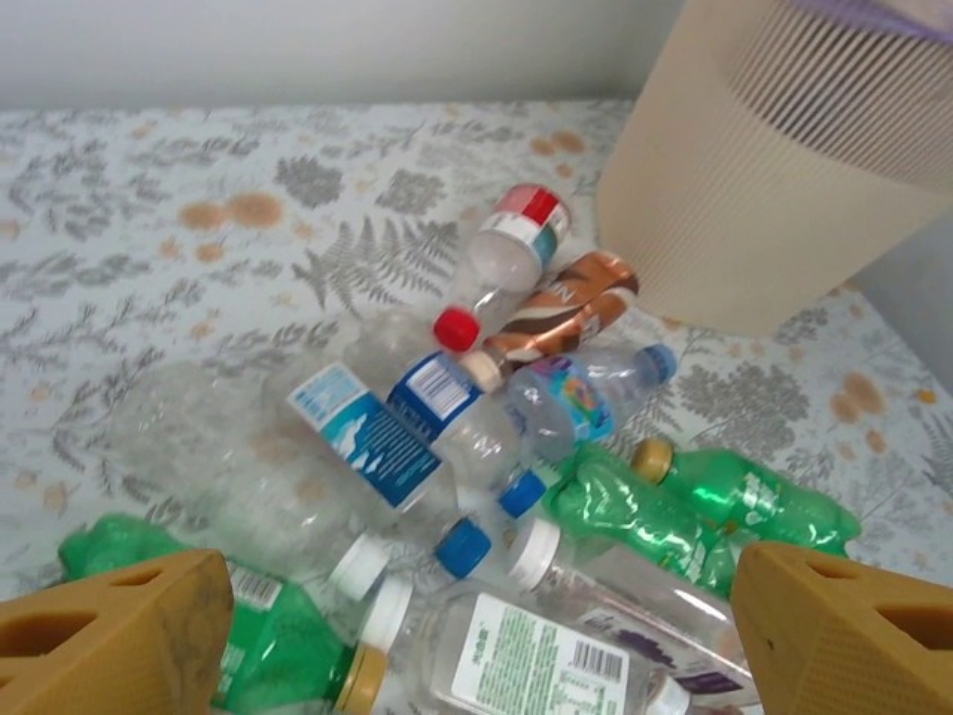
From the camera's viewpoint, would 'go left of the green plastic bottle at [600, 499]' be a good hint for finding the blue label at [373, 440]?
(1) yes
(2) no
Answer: (1) yes
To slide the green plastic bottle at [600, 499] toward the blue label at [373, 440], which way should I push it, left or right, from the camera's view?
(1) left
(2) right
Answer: (1) left
